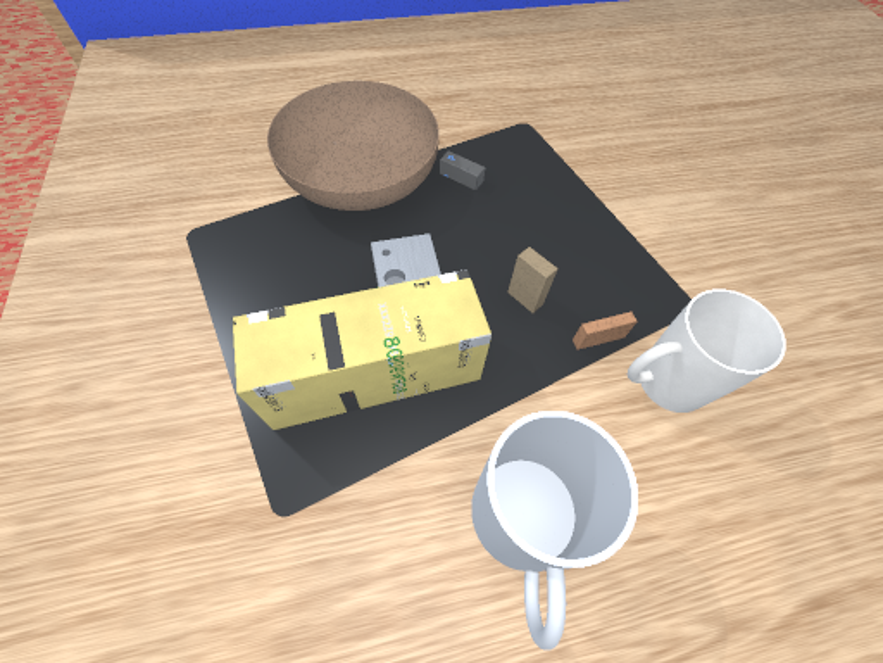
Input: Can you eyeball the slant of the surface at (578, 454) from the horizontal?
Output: approx. 90°
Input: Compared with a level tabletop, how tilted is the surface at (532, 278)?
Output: approx. 89°
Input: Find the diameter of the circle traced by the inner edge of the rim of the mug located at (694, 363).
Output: approx. 7 centimeters
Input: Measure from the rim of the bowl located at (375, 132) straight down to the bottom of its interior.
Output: approx. 6 centimeters
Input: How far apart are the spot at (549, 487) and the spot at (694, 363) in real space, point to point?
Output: approx. 15 centimeters
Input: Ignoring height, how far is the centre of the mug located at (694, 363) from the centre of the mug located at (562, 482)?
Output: approx. 19 centimeters
